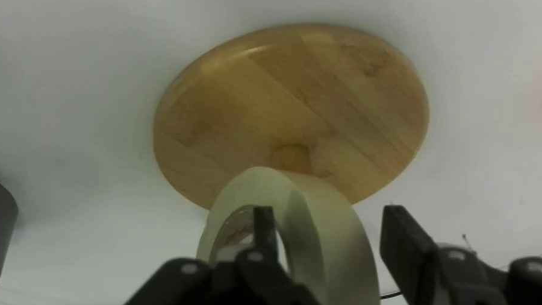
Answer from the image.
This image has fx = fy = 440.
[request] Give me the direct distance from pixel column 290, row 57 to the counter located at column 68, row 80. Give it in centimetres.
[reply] 11.5 centimetres
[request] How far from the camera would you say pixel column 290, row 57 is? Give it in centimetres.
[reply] 21.2 centimetres
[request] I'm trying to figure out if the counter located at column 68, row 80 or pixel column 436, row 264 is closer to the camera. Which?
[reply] pixel column 436, row 264
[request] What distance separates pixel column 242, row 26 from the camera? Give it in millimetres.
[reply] 217 millimetres
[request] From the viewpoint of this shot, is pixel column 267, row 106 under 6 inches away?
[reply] no
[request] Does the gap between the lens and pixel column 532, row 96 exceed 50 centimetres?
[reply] no
